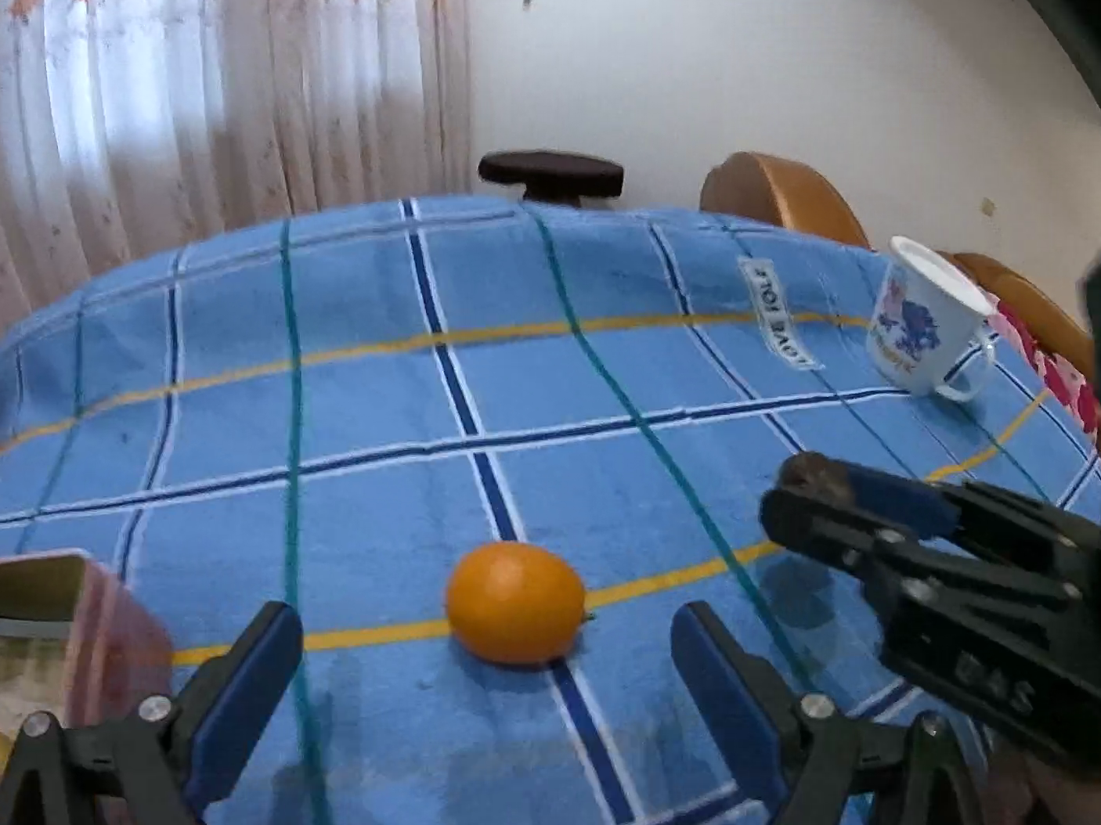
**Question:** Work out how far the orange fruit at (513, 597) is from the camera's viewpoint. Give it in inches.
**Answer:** 4.9

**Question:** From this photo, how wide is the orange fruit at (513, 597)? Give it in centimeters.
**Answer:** 3.9

